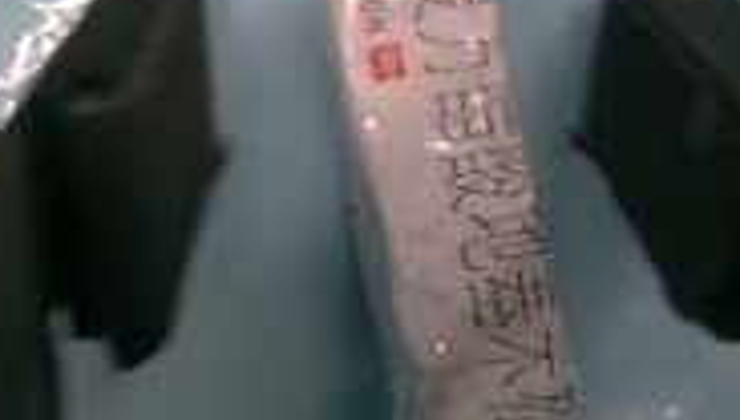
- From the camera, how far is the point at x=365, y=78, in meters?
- 0.090 m or so.
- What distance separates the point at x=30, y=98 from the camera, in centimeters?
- It's about 7.6 cm away.
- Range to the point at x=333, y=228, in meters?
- Approximately 0.110 m.
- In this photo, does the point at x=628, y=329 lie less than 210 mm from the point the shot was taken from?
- yes
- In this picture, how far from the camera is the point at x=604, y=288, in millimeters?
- 113 mm or so.
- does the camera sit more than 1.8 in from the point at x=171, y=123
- yes
